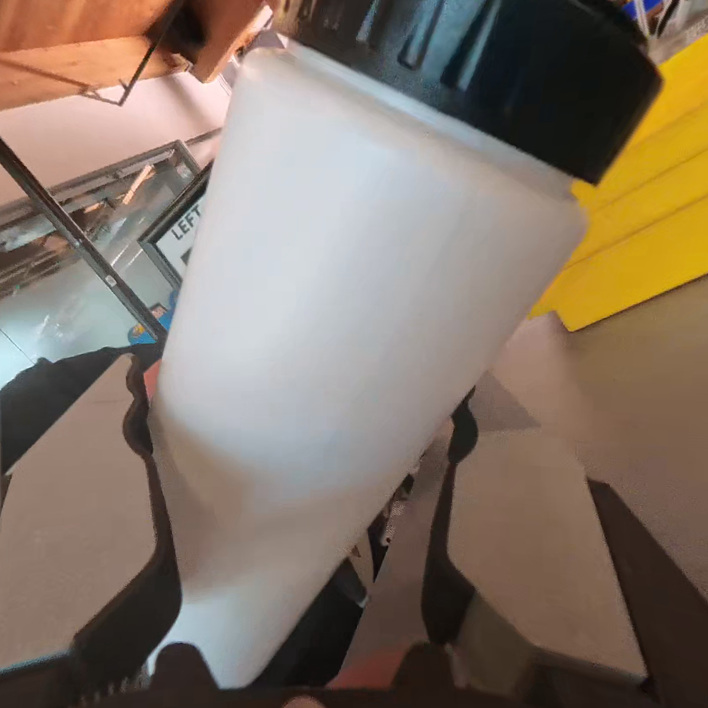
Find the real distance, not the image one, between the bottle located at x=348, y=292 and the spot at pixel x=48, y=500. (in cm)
6.2cm
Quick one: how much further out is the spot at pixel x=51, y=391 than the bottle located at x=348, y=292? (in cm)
32.9cm
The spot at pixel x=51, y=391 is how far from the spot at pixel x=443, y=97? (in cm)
45.0cm
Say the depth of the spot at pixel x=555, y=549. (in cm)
7.6cm
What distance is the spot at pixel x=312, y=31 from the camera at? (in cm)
7.5cm
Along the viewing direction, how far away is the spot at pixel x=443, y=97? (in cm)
7.0cm
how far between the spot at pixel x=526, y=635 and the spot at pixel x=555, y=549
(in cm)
1.7cm
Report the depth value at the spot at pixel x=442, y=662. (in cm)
5.7cm
